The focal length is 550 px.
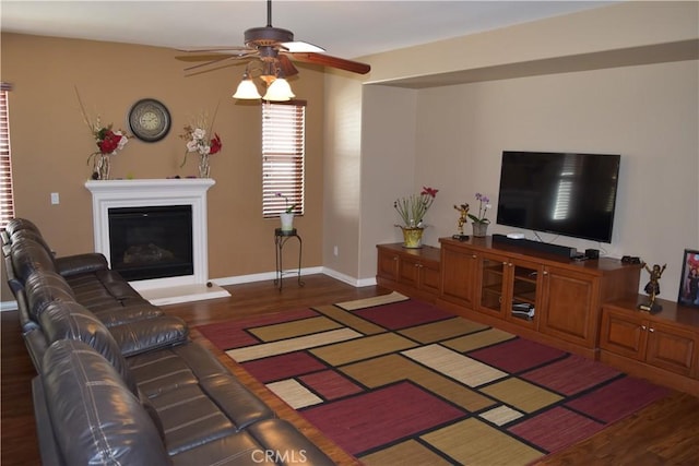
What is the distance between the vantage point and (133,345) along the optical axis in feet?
10.1

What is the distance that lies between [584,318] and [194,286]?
163 inches

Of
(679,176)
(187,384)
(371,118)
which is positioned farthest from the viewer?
(371,118)

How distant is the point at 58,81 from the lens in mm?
5535

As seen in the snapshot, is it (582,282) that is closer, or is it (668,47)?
(668,47)

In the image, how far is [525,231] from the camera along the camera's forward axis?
5.55 meters

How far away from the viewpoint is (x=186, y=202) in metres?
6.28

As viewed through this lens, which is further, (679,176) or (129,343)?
(679,176)

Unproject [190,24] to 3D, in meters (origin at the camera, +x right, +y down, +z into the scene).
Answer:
(-1.34, -1.76, 4.66)

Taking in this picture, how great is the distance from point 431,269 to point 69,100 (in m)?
4.13

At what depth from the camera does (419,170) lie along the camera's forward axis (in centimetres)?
682

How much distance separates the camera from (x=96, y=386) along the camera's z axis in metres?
1.53

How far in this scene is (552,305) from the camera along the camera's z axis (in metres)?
4.68

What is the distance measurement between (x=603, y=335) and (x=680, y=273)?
779mm

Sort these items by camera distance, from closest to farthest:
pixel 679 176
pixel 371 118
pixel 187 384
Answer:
pixel 187 384 → pixel 679 176 → pixel 371 118

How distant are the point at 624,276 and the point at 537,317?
782 mm

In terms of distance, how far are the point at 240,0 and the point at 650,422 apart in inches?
153

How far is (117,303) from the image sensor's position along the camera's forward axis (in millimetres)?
4055

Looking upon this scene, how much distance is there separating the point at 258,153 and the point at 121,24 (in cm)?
227

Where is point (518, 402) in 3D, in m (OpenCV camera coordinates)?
(1.14, 1.14, 3.71)

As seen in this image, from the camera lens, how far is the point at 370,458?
302cm

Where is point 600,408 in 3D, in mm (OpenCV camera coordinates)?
(1658, 1163, 3652)

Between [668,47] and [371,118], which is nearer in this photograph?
[668,47]
